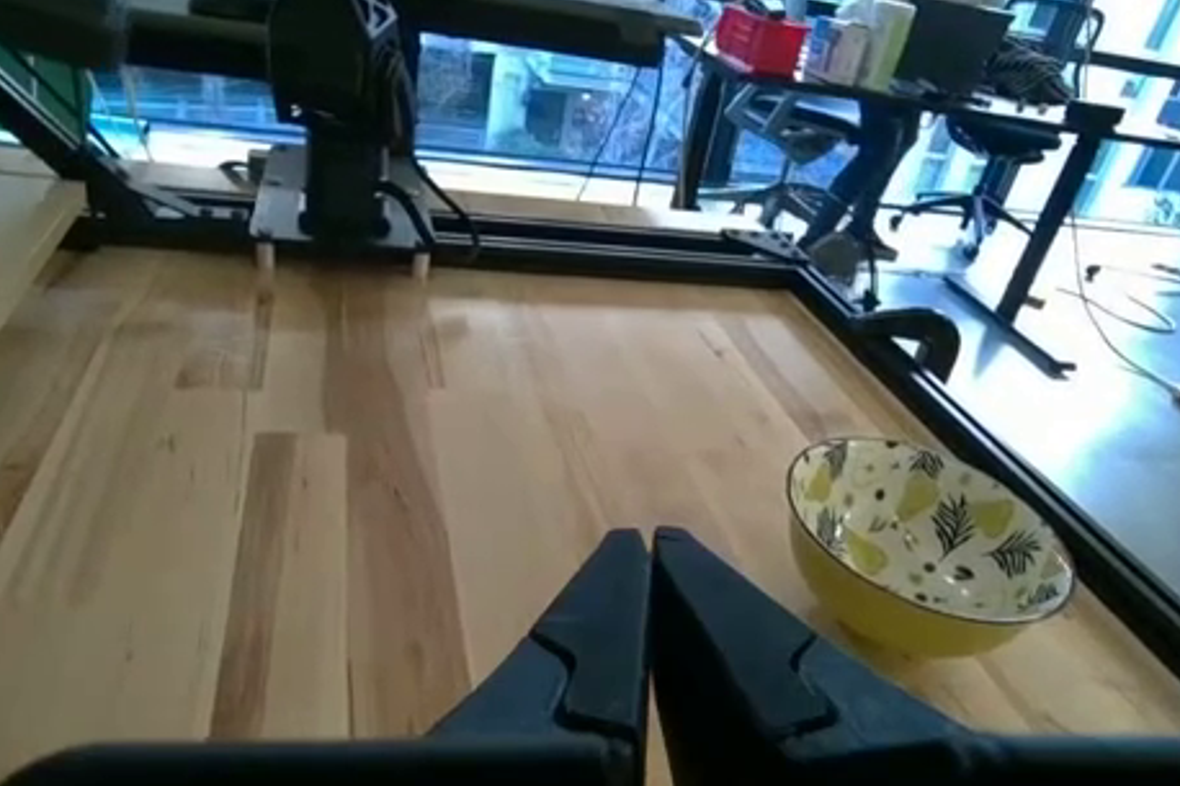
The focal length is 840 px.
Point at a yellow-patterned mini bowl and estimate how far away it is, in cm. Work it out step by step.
Pixel: (926, 545)
Opposite edges: (792, 546), (1065, 546)
Size in pixels = 1065 − 792 = 273 px
Actual size ≈ 12.0 cm
Depth = focal length × actual size / size in pixels = 840 × 12.0 / 273 = 36.9 cm
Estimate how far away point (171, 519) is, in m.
0.354
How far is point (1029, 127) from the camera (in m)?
2.547
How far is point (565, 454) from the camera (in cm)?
44.7
